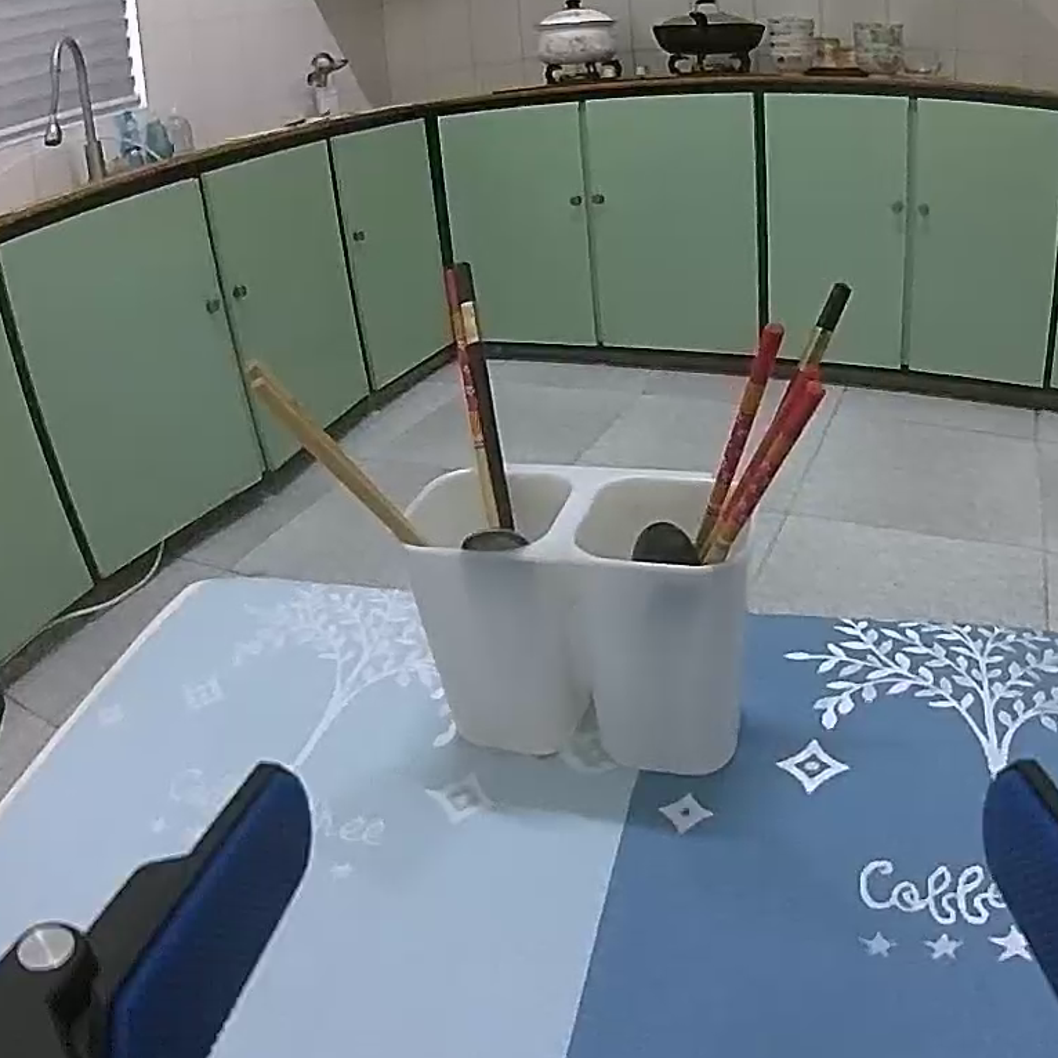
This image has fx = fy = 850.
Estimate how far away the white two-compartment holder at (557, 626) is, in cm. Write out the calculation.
Actual span: about 14.2 cm
Edge pixels: (418, 607), (743, 627)
Span in the image = sqrt((743 - 418)^2 + (627 - 607)^2) = 326 px
Depth = focal length * actual span / span in the image = 850 * 14.2 / 326 = 37.0 cm
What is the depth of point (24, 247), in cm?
111.7
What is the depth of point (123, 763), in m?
0.398
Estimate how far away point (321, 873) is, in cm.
34.1
